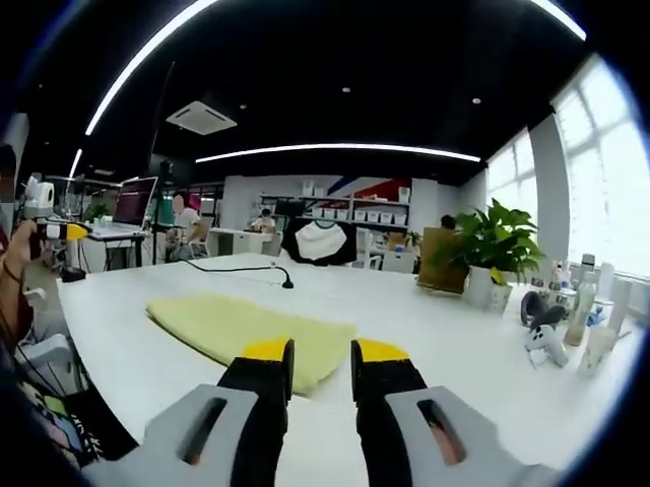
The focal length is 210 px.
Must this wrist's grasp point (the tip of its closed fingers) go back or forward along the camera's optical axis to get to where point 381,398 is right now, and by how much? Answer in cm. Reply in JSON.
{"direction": "back", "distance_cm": 6.8}

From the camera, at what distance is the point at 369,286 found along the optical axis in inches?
30.73

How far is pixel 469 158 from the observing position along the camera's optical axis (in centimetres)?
307.3

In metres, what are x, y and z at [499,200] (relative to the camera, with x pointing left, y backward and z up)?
(-3.038, -2.708, 0.729)

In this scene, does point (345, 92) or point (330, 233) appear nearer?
point (330, 233)

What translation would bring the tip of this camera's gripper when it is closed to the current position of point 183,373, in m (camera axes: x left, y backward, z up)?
(0.186, -0.061, -0.109)

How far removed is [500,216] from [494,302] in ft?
0.886

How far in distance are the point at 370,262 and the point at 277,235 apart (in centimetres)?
241.9

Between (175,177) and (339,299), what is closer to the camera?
(339,299)

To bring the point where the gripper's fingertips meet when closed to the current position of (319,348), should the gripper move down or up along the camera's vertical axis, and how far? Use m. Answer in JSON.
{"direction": "down", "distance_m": 0.114}

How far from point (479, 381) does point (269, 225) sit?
4.699 metres

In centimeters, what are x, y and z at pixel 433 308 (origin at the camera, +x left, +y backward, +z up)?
(-32.0, -54.1, -19.2)

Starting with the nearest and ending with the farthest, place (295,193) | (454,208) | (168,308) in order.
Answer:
(168,308) → (454,208) → (295,193)

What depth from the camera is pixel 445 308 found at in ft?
1.773

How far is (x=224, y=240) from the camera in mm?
4022

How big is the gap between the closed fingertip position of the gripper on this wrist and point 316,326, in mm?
294

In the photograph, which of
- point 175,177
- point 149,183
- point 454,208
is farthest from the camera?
point 454,208

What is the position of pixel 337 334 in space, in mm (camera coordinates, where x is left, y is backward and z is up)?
(-28, -373, -171)

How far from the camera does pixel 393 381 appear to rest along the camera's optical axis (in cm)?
6.8

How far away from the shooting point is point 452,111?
204.4 cm

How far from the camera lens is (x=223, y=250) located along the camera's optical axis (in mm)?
4030

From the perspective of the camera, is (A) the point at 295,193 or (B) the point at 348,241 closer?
(B) the point at 348,241

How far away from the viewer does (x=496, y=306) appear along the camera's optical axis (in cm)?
47.7

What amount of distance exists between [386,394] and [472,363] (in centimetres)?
32.9

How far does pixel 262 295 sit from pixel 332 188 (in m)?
5.122

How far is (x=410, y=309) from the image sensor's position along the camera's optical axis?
0.534 metres

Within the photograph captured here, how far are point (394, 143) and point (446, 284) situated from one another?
3408mm
